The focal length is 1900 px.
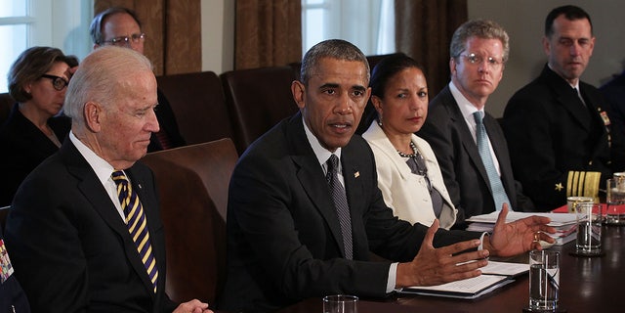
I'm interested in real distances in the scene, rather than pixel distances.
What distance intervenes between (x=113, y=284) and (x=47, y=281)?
0.29 metres

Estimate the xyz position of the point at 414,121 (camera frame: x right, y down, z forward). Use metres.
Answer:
(0.36, -0.12, 6.66)

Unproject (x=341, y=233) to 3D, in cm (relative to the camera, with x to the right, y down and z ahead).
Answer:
(8, 22, 535)

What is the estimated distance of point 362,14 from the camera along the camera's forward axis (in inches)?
479

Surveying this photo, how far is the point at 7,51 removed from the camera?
27.6 ft

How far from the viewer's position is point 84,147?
4.46 metres

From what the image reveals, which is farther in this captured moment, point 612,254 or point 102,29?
point 102,29

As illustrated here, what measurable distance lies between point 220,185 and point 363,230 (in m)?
0.44

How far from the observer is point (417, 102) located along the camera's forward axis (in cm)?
668

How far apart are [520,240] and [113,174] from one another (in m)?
1.35

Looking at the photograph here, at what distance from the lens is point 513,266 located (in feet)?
16.5

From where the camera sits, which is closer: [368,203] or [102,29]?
[368,203]

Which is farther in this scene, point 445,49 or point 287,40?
point 445,49

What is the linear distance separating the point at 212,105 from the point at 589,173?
6.54 feet

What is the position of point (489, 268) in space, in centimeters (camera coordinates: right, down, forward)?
(47, 29, 499)

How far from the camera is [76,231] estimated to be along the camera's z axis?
13.9 feet

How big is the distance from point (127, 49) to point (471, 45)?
144 inches

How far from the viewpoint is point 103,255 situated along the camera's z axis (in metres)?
4.32

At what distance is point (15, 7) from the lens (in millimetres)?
8429

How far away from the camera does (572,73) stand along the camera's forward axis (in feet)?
31.5

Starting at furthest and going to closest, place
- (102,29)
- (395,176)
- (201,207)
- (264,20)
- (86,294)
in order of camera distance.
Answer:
1. (264,20)
2. (102,29)
3. (395,176)
4. (201,207)
5. (86,294)

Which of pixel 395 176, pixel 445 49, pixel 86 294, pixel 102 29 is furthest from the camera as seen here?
pixel 445 49

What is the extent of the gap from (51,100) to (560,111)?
2.95m
